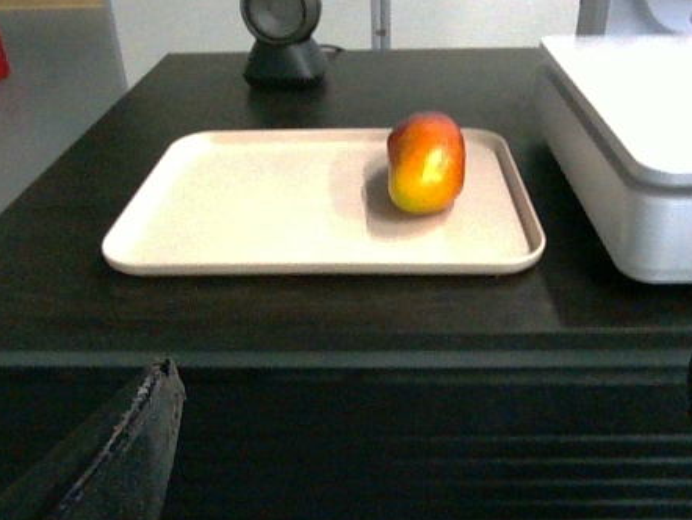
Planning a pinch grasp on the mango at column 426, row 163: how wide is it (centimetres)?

In reality, the mango at column 426, row 163 is 5.7 centimetres wide.

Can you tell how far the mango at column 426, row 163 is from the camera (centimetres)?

The mango at column 426, row 163 sits 45.0 centimetres from the camera.

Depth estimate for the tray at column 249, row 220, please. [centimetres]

Relative to the camera, the tray at column 249, row 220 sits at a depth of 47.7 centimetres.

